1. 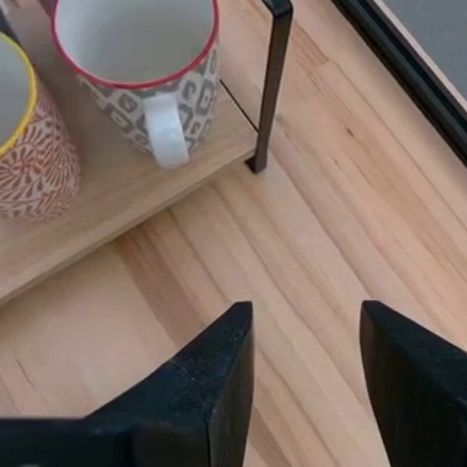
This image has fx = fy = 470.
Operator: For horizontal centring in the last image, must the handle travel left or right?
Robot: Right
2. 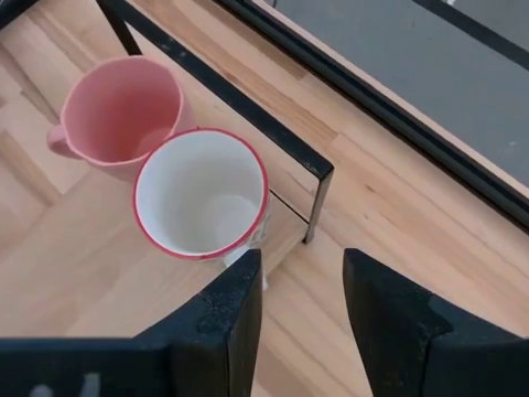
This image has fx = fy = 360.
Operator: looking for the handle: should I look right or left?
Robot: Left
